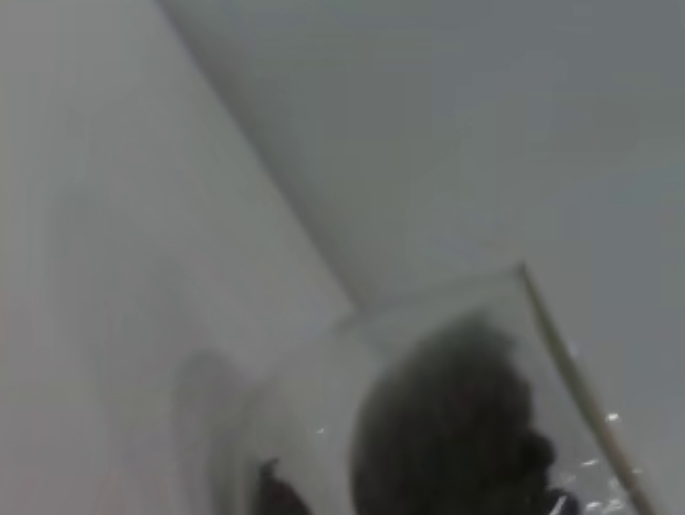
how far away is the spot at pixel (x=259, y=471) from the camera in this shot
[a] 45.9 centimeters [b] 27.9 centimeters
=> b
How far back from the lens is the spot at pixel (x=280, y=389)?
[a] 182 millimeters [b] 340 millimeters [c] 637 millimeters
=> b
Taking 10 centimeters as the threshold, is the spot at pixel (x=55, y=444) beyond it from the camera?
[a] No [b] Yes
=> b
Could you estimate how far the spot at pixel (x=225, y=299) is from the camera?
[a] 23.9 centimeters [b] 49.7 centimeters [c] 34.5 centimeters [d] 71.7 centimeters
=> c
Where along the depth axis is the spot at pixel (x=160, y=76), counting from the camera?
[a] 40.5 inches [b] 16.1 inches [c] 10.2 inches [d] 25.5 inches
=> b
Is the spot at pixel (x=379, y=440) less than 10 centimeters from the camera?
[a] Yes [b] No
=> b
